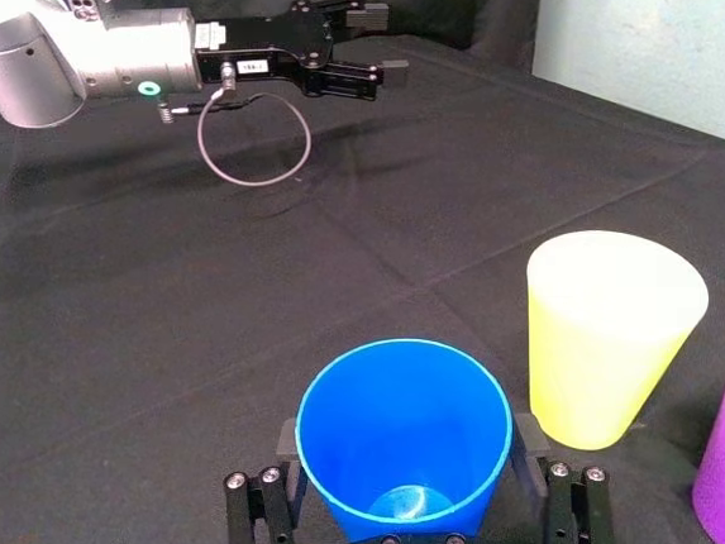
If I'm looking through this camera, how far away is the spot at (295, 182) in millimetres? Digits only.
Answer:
446
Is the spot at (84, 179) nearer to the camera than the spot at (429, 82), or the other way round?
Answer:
spot at (84, 179)
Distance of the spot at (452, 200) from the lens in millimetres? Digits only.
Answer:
399
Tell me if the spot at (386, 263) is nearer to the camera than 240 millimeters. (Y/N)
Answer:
N
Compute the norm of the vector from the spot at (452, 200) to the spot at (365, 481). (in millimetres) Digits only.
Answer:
261
